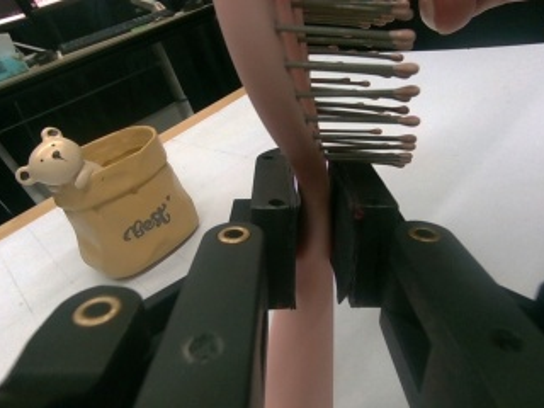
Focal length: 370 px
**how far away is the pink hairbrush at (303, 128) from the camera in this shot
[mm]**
86

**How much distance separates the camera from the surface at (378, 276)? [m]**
0.087

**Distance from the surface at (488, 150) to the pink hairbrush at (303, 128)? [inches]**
8.9

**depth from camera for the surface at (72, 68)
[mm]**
1178

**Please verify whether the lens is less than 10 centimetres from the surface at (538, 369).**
Yes.

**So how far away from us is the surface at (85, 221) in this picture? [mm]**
232

